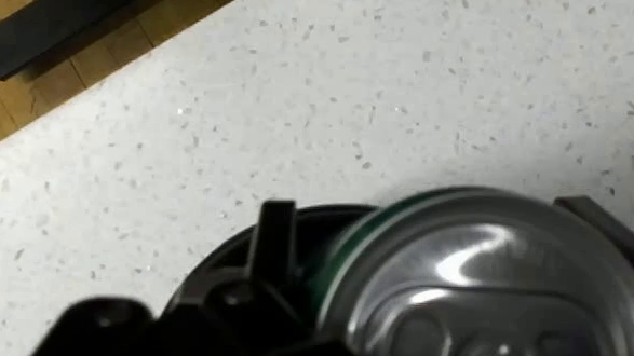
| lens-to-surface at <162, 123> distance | 296mm |
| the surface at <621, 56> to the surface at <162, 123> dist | 175mm |
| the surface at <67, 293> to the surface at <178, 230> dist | 48mm |
